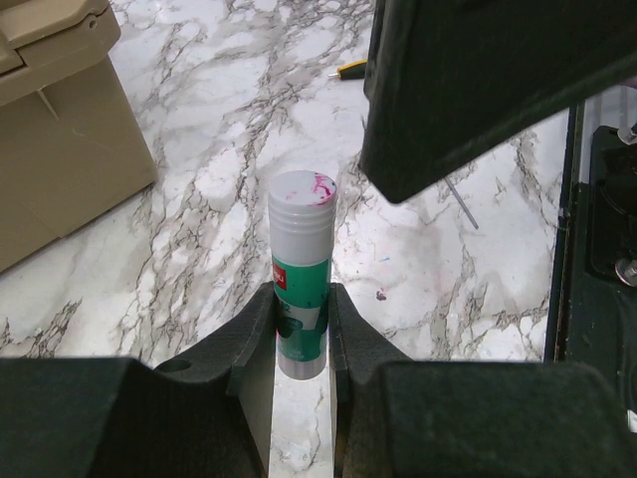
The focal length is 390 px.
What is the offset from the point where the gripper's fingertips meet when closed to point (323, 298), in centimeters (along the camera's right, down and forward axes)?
(0.7, -0.1, -2.3)

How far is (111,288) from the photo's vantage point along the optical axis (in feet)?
1.10

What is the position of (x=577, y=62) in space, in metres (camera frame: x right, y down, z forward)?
(0.041, -0.029, 0.061)

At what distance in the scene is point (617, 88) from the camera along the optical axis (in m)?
0.49

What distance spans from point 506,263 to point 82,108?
0.37 m

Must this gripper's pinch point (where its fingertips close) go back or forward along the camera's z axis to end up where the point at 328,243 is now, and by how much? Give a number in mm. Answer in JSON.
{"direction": "back", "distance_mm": 33}

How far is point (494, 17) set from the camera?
0.202ft

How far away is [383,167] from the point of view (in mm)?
82

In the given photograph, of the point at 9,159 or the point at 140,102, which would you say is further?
the point at 140,102

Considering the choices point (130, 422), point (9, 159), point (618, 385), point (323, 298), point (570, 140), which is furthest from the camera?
point (570, 140)

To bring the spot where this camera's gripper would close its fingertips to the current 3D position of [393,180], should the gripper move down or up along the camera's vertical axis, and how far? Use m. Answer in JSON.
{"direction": "up", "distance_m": 0.032}

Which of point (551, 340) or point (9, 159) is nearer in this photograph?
point (9, 159)

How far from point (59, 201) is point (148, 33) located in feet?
1.06

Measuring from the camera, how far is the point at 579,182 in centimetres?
40.8

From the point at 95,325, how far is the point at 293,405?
268 mm

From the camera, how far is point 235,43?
1.687 ft

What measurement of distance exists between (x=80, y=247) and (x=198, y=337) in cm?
14.7

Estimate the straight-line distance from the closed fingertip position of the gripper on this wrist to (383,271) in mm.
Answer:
211

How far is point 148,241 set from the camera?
36.0 cm

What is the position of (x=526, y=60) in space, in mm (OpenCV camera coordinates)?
(33, -30, 63)

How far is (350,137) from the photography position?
432mm

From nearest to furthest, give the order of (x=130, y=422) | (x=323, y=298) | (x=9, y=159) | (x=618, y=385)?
(x=130, y=422) < (x=323, y=298) < (x=9, y=159) < (x=618, y=385)

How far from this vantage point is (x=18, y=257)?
33.0 cm

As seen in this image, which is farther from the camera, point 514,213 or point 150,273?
point 514,213

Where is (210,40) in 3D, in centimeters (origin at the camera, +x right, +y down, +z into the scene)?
(-14.9, -27.2, 51.7)

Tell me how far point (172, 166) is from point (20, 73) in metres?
0.18
